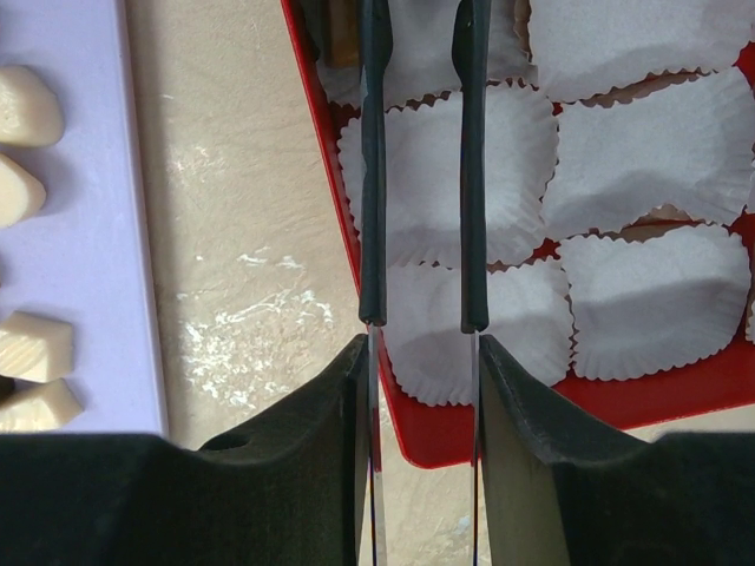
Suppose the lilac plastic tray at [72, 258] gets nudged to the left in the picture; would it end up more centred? No
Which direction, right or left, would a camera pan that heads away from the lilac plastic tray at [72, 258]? Right
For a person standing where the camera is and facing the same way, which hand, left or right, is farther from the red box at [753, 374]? Left
